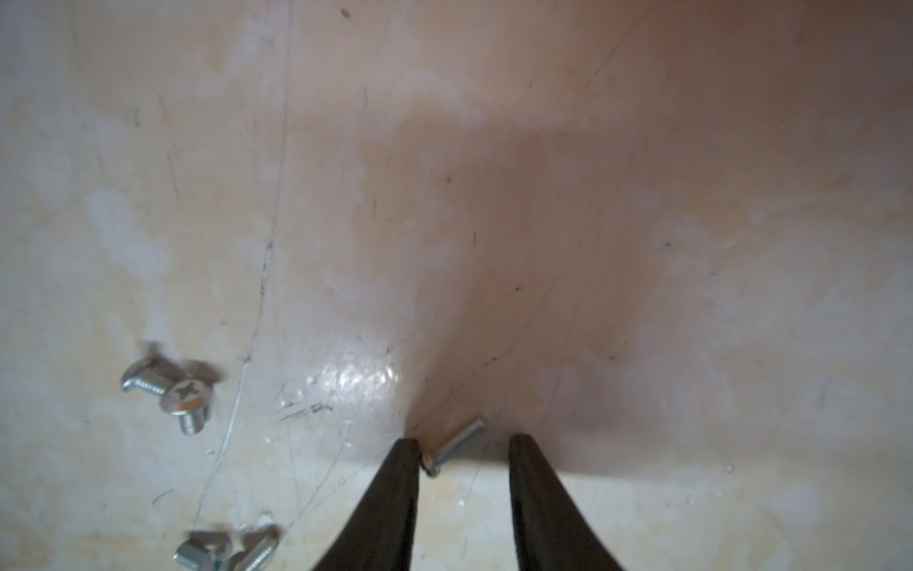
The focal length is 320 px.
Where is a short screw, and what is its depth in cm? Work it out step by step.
Pixel: (140, 375)
Edges: (130, 366), (156, 395)
Size in pixels = sqrt((156 - 130)^2 + (395 - 366)^2) = 39 px
True size ≈ 1.2 cm
Distance from the camera = focal length * true size / size in pixels = 320 * 1.2 / 39 = 9.8 cm
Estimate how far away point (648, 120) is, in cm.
7.5
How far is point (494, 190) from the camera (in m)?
0.08
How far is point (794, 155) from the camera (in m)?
0.07
